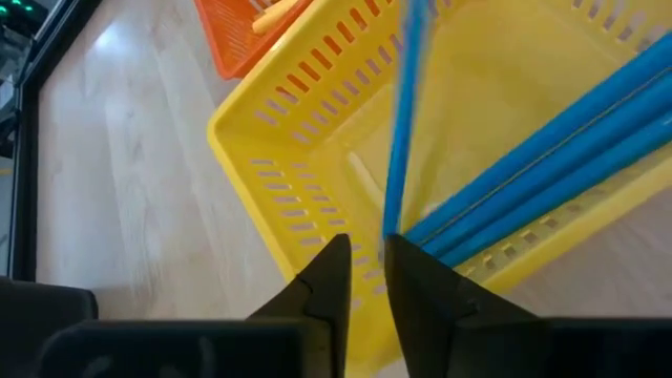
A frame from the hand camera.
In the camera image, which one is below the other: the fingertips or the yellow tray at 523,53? The fingertips
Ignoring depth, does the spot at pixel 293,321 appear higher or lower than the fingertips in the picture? Lower
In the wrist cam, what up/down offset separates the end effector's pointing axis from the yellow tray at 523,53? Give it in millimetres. Up by 62 millimetres
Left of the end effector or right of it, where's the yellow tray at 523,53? Right
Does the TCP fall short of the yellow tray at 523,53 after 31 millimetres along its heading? Yes
